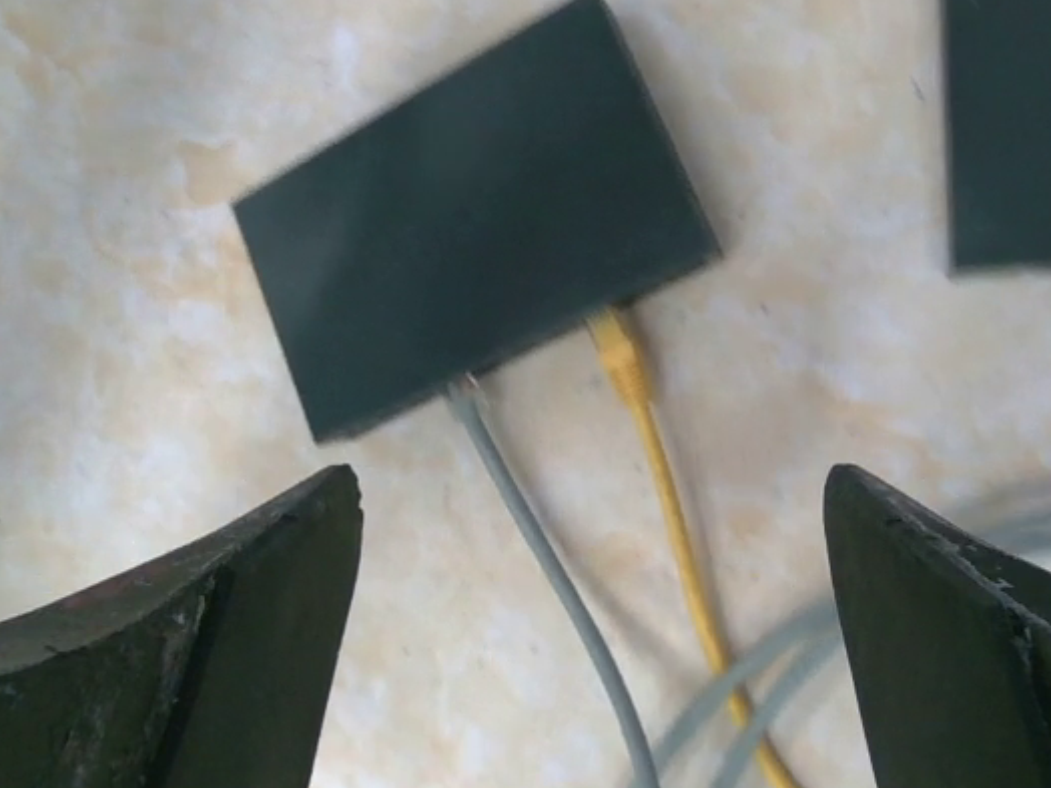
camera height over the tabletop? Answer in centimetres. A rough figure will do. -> 29 centimetres
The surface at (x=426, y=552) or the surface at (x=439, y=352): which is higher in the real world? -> the surface at (x=439, y=352)
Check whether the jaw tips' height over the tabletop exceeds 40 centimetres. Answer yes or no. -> no
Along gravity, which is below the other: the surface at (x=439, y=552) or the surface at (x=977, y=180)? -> the surface at (x=439, y=552)
